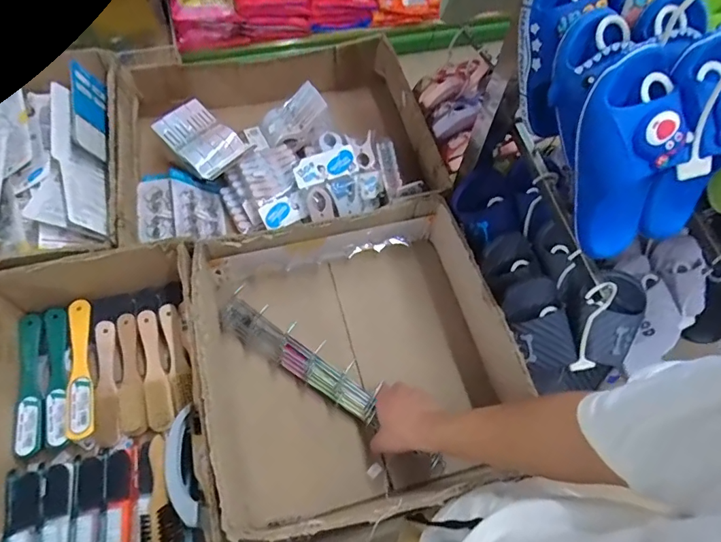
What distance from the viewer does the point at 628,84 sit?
1.421ft

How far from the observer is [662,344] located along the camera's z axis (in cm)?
77.9

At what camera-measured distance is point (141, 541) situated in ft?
2.005

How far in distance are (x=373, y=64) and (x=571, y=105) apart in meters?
0.698

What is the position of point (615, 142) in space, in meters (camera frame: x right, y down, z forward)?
(0.241, -0.121, 0.441)

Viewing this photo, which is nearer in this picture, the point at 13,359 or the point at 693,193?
the point at 693,193

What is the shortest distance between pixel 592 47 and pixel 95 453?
84.1 cm

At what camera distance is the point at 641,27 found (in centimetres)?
50.2

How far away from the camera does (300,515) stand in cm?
66.5

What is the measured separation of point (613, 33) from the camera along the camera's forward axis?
0.476 meters

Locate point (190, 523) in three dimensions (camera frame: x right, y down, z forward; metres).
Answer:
(-0.224, 0.332, 0.616)

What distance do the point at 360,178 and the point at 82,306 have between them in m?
0.522

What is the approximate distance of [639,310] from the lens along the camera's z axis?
2.355 feet

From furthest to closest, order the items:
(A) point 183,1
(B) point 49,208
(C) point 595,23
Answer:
(A) point 183,1
(B) point 49,208
(C) point 595,23

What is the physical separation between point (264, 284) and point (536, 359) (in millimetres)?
468

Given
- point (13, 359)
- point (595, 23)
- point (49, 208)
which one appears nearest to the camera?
point (595, 23)

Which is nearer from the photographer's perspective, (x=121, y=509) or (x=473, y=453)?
(x=473, y=453)

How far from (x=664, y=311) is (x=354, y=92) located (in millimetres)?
803

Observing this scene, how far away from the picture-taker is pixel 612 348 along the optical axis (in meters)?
0.706

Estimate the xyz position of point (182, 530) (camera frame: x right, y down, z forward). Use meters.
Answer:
(-0.240, 0.350, 0.631)

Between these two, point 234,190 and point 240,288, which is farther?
point 234,190

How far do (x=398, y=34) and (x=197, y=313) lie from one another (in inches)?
83.16

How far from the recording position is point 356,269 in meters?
0.875
